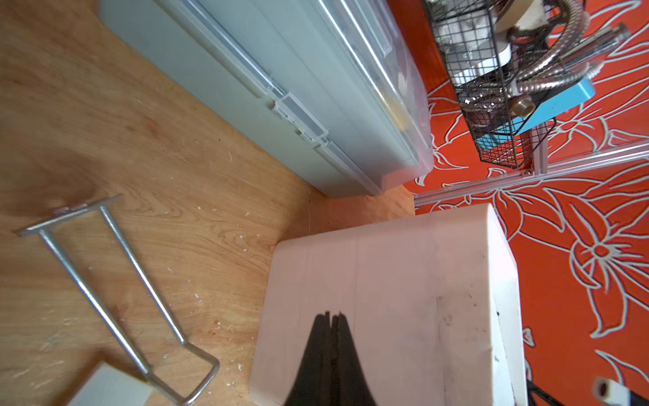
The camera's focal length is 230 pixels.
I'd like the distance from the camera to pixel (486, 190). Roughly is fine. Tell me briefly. The camera is 81 cm from pixel (486, 190).
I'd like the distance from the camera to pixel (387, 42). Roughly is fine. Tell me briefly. The camera is 29 cm from pixel (387, 42).
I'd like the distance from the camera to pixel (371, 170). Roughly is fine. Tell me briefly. The camera is 37 cm from pixel (371, 170).
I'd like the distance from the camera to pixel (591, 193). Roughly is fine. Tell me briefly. The camera is 64 cm from pixel (591, 193).
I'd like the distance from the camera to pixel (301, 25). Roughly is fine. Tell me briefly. The camera is 21 cm from pixel (301, 25).
